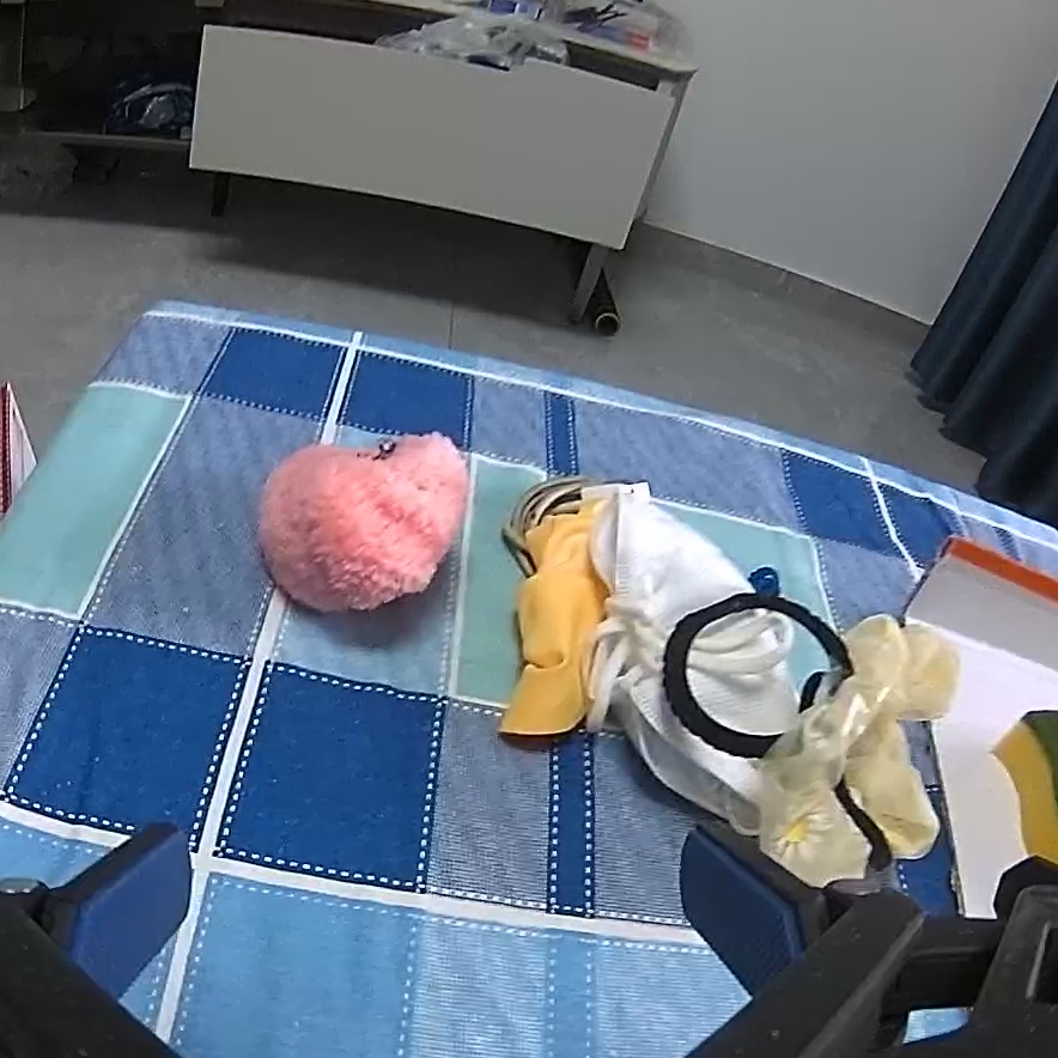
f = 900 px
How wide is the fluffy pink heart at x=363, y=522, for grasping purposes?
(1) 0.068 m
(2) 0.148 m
1
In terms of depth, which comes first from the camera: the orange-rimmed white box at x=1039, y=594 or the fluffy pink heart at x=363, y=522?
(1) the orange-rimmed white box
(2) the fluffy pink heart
2
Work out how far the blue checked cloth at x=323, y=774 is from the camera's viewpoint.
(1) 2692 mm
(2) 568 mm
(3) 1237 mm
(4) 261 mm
4
